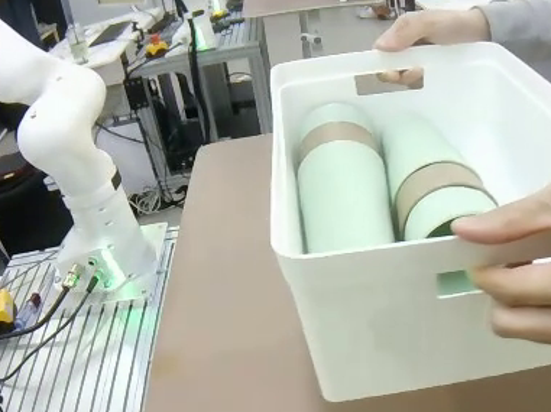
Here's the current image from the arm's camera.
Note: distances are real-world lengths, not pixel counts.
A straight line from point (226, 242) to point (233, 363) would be 9.9 inches long.
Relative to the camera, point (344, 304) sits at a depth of 12.1 inches.
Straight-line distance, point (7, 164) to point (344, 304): 100.9 inches.
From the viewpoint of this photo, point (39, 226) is 94.5 inches away.
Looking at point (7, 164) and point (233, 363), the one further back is point (7, 164).
